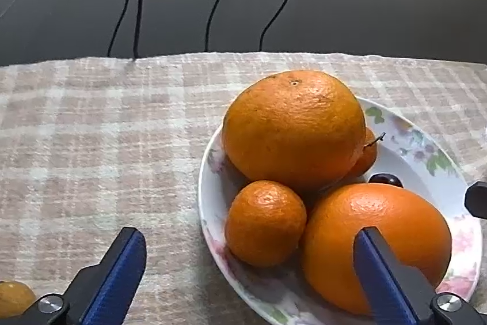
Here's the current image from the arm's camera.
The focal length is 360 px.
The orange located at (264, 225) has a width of 0.033 m.
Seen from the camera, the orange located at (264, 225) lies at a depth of 0.143 m.
